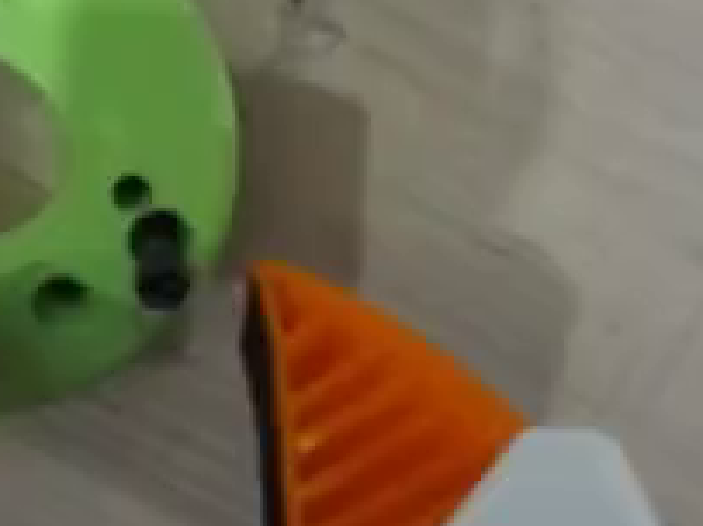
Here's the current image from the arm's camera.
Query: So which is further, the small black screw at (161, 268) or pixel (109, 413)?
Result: Farther: pixel (109, 413)
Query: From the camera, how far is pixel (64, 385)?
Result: I'd say 201 mm.
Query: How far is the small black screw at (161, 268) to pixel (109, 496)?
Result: I get 61 mm.
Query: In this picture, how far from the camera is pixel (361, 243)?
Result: It's roughly 223 mm from the lens.
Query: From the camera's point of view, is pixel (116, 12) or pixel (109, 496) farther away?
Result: Pixel (109, 496), by depth.
